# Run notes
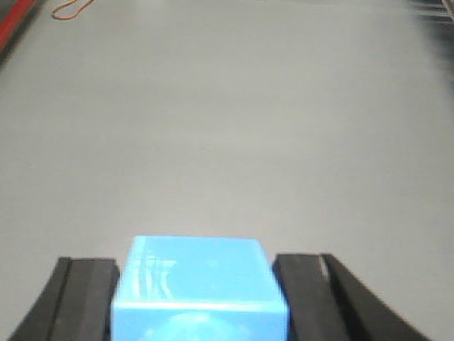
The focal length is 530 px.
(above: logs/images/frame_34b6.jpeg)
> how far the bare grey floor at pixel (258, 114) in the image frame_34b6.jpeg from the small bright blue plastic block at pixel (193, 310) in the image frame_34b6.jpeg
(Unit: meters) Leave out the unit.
1.84
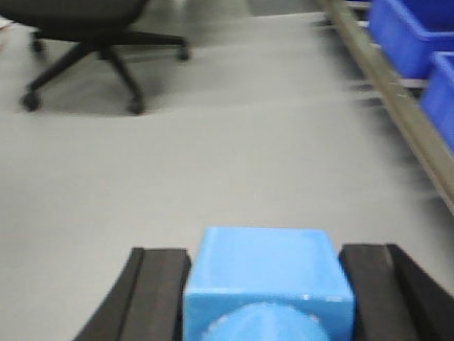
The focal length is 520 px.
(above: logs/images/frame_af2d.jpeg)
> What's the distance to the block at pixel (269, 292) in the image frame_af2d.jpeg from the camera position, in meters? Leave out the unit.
0.10
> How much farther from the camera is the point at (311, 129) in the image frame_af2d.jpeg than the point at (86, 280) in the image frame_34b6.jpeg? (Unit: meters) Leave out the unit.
1.70
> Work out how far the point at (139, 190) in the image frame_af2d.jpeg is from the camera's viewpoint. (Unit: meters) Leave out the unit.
1.62
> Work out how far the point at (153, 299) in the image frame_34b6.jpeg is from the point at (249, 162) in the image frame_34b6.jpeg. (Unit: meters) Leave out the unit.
1.65
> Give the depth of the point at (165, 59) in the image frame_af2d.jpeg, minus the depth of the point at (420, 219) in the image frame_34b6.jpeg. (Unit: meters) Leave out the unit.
0.50
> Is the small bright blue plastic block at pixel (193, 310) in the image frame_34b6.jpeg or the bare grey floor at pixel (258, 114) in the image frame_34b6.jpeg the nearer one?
small bright blue plastic block
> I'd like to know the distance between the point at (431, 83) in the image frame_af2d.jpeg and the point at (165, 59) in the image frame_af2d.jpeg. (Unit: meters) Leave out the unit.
1.16
